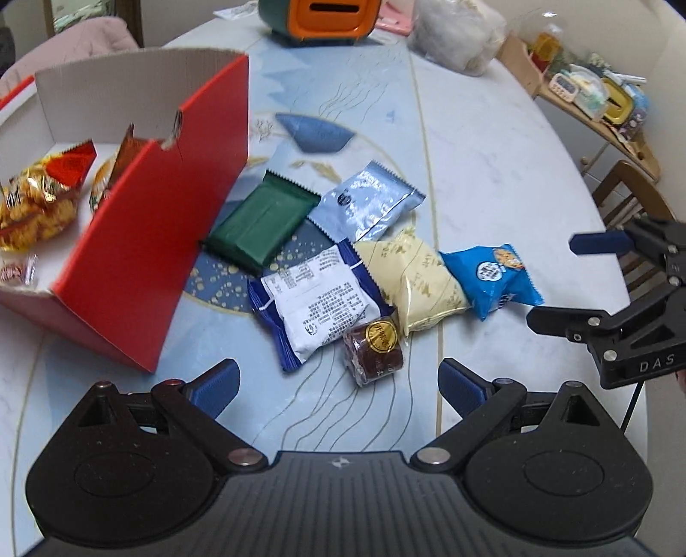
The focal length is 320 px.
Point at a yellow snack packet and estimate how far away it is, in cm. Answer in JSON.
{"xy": [413, 277], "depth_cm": 20.0}
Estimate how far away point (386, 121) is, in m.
0.35
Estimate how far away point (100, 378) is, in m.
0.16
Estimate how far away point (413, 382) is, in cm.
19.9
